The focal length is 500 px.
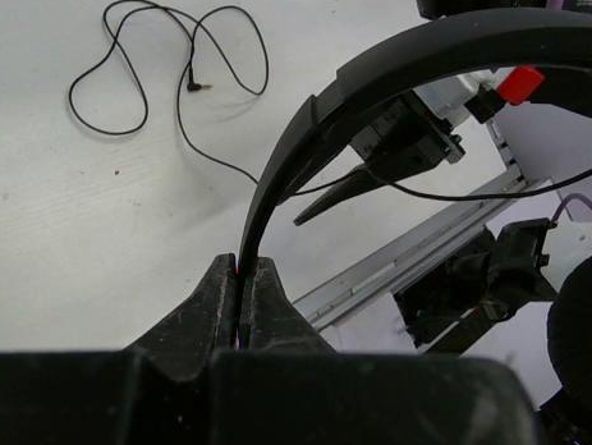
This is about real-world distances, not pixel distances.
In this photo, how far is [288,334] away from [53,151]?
416 mm

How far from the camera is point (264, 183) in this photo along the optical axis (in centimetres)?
11.8

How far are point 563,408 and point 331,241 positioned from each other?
0.40 m

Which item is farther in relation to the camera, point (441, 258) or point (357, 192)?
point (441, 258)

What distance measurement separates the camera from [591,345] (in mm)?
174

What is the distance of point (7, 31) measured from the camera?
1.423ft

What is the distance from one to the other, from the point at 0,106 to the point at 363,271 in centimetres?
40.9

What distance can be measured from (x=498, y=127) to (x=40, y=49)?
67.3 cm

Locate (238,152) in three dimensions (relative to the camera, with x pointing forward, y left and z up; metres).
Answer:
(0.536, 0.062, 0.075)

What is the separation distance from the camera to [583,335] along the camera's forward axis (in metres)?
0.18

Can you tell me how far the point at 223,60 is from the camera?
55.1 centimetres

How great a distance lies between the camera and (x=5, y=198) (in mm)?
406

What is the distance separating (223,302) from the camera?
10.4cm

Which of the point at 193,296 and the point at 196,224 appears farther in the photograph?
the point at 196,224

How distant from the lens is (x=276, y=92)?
580 mm

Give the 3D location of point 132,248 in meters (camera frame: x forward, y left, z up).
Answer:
(0.454, 0.150, -0.024)

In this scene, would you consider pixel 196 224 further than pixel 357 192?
Yes
